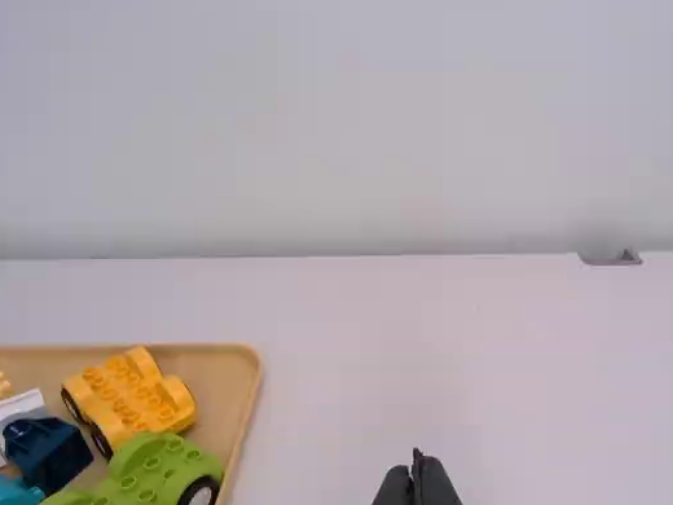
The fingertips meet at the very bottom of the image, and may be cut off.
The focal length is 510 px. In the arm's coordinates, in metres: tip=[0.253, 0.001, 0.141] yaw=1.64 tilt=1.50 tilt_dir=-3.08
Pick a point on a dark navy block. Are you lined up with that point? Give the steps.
Dark navy block: at (45, 453)
Spot straight below the gripper: below the picture
Offset right in the picture: about -0.211 m
Offset up in the picture: about 0.142 m
Picture right, in the arm's axes = (cos(yaw), sin(yaw)) = (cos(1.64), sin(1.64)) = (-0.069, 0.998)
Picture up, in the arm's axes = (-sin(yaw), cos(yaw)) = (-0.998, -0.069)
Move = offset right * picture right + offset up * picture up = -0.211 * (-0.069, 0.998) + 0.142 * (-0.998, -0.069) = (-0.127, -0.220) m
Goal = tip + move = (0.253, 0.001) + (-0.127, -0.220) = (0.126, -0.219) m
Distance to move = sqrt((-0.127)^2 + (-0.220)^2) = 0.254 m
Lined up (within 0.02 m)? 0.254 >= 0.02, so no
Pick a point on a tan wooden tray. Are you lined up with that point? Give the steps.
Tan wooden tray: at (223, 380)
Spot straight below the gripper: below the picture
Offset right in the picture: about -0.145 m
Offset up in the picture: about 0.242 m
Picture right, in the arm's axes = (cos(yaw), sin(yaw)) = (cos(1.64), sin(1.64)) = (-0.069, 0.998)
Picture up, in the arm's axes = (-sin(yaw), cos(yaw)) = (-0.998, -0.069)
Move = offset right * picture right + offset up * picture up = -0.145 * (-0.069, 0.998) + 0.242 * (-0.998, -0.069) = (-0.232, -0.161) m
Goal = tip + move = (0.253, 0.001) + (-0.232, -0.161) = (0.021, -0.160) m
Distance to move = sqrt((-0.232)^2 + (-0.161)^2) = 0.282 m
Lined up (within 0.02 m)? 0.282 >= 0.02, so no
